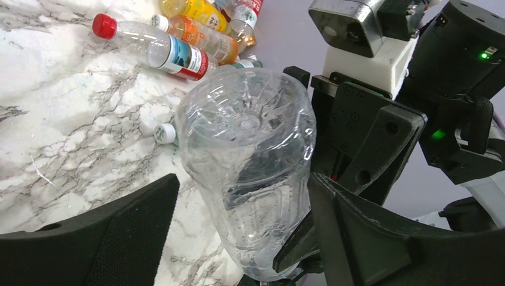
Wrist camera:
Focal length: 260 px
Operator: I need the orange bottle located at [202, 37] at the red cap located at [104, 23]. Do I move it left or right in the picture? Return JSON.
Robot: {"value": "left"}
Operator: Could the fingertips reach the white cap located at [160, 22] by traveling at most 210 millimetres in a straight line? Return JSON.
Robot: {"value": false}
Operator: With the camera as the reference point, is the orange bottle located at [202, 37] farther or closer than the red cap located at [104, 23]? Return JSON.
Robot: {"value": "farther"}
